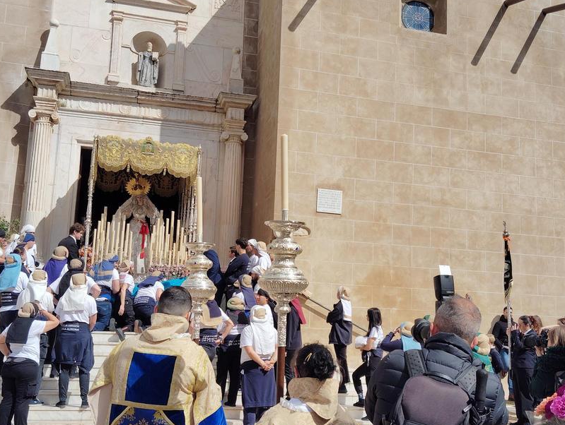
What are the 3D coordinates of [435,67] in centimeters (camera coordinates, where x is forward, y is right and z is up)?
(1544, 349, 330)

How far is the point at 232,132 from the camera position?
15.9 m

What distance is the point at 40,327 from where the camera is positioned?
8.02m

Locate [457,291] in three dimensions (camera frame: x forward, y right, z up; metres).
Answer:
(14.63, 3.78, -1.72)

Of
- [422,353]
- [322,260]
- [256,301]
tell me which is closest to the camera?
[422,353]

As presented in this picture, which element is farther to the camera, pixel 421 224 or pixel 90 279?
pixel 421 224

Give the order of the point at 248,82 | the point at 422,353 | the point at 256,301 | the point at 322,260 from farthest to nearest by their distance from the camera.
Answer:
1. the point at 248,82
2. the point at 322,260
3. the point at 256,301
4. the point at 422,353

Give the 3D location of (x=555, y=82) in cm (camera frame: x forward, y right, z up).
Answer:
(1607, 651, 310)

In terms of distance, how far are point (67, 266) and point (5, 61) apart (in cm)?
711

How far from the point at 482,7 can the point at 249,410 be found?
11.9m

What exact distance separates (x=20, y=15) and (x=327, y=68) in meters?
7.11

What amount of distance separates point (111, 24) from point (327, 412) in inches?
577

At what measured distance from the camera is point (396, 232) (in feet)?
47.6

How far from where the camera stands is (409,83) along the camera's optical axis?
15.2 metres

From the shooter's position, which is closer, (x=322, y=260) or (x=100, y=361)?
(x=100, y=361)

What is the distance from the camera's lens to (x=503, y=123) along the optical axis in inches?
612

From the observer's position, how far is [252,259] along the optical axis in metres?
11.7

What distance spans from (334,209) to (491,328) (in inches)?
163

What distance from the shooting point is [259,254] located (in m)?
11.7

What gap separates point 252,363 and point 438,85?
9.47 m

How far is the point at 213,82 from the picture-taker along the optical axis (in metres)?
16.7

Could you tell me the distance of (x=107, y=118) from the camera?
15.7 m
